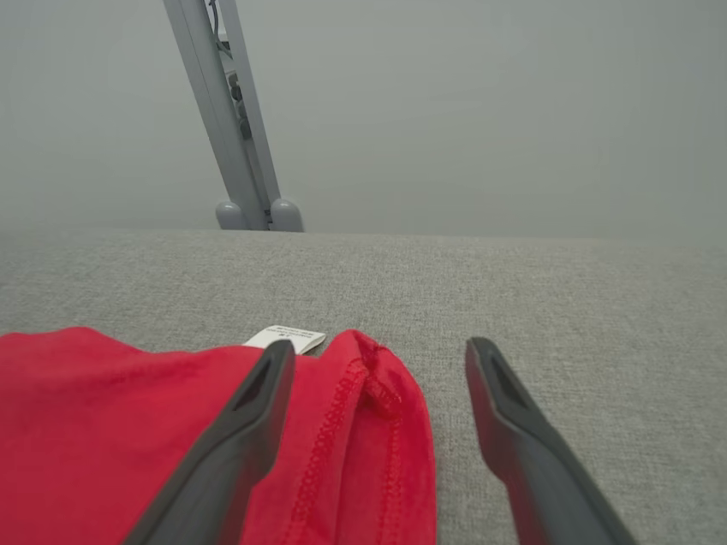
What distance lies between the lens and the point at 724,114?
40.2 cm

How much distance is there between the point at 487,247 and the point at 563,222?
0.304m

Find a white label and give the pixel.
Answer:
(304,340)

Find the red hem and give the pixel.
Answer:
(373,418)

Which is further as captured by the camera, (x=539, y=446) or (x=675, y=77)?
(x=675, y=77)

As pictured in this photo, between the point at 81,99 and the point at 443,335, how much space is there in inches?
22.78

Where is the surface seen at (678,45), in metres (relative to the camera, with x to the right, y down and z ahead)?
(0.281, -0.203, 0.382)

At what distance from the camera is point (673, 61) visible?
15.34 inches

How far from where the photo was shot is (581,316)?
0.194m

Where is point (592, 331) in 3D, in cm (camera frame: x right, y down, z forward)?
(10.3, 2.7, 18.6)

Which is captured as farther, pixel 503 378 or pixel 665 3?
pixel 665 3

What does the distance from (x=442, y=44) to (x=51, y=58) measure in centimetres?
45.4

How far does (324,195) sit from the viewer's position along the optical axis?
56.9 cm

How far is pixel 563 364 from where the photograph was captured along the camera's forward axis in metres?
0.170

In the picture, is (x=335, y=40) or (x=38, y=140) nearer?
(x=335, y=40)

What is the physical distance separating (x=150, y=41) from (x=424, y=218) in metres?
0.366

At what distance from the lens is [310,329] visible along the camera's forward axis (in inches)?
7.84

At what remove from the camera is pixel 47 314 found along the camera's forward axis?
22.6 centimetres

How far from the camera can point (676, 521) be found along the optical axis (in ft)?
0.378
